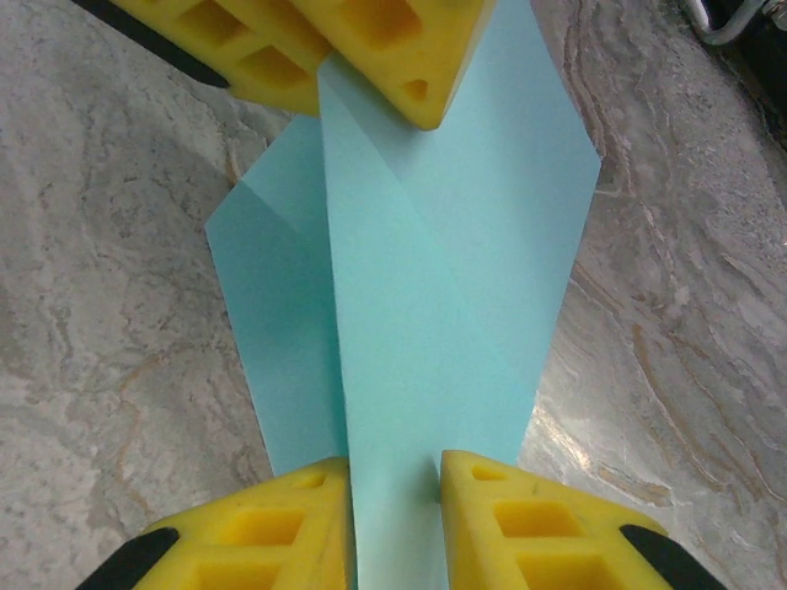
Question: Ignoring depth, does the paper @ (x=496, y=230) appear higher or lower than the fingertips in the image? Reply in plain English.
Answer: In the image, the paper @ (x=496, y=230) appears higher than the fingertips.

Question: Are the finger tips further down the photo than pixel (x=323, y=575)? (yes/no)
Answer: No.

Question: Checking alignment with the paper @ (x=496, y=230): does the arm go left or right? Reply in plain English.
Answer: To reach the paper @ (x=496, y=230), the hand has to go right.

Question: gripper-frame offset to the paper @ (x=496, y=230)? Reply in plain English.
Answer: In the gripper frame, the offset from the fingertips to the paper @ (x=496, y=230) is 2.5 cm right, 3.4 cm up and 5.1 cm forward.

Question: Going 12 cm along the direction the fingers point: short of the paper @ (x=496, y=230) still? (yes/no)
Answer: no

